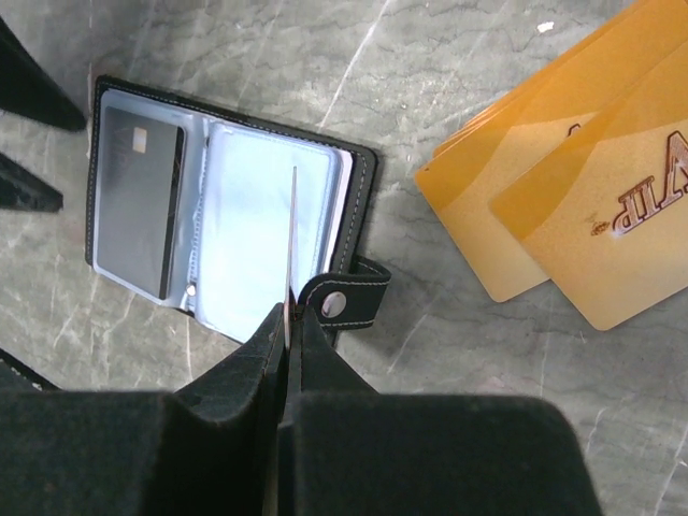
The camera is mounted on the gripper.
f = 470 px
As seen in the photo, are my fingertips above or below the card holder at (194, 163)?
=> Below
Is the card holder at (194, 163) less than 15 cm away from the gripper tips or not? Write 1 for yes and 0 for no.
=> 1
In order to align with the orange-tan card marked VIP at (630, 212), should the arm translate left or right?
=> Right
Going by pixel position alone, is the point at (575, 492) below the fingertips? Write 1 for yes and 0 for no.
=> 1
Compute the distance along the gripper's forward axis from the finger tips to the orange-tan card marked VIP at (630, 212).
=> 1.6 cm
